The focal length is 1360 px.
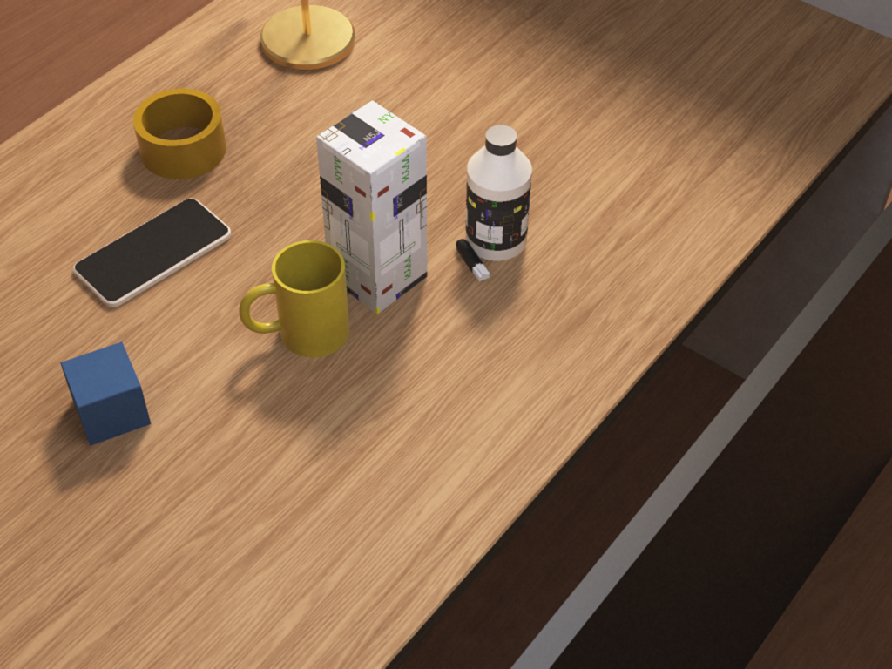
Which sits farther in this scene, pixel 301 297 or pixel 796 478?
pixel 796 478

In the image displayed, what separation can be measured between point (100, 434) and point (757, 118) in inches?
31.78

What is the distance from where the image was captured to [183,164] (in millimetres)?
1453

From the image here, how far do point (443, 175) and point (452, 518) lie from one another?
0.438m

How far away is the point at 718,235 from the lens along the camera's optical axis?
1418mm

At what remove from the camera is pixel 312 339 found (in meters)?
1.288

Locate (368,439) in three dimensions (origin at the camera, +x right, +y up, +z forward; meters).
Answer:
(-0.072, -0.096, 1.246)

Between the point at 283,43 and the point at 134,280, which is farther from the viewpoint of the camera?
the point at 283,43

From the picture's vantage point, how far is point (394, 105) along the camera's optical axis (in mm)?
1549

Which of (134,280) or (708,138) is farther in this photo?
(708,138)

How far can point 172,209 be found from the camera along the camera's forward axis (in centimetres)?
142.7

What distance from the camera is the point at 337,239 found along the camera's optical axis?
1.314 metres

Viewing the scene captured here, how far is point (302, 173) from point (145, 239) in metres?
0.189

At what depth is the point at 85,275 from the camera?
1.365 metres

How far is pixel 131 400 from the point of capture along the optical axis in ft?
4.001

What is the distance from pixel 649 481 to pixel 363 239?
0.936 meters

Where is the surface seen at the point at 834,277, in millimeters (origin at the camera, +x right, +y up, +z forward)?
(321, 47, 1121)
